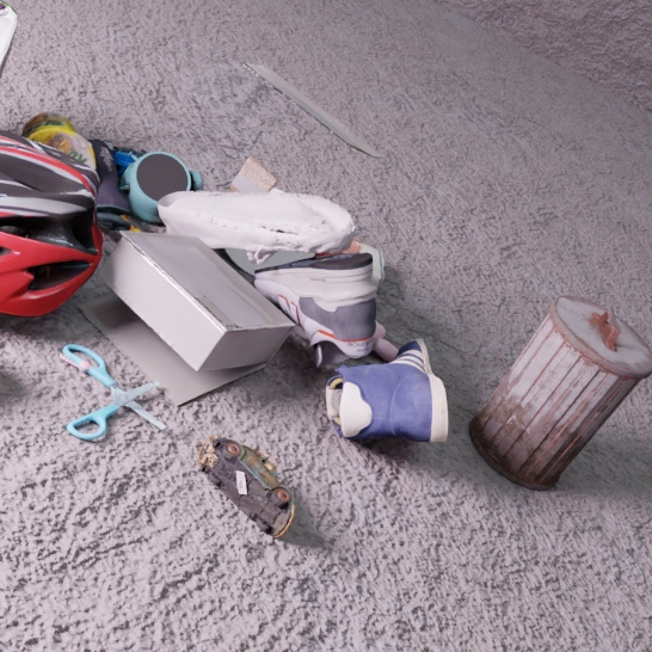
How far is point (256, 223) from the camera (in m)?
1.241
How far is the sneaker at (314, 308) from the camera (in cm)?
126.4
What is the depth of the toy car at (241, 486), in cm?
102.7
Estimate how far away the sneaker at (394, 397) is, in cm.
122.4
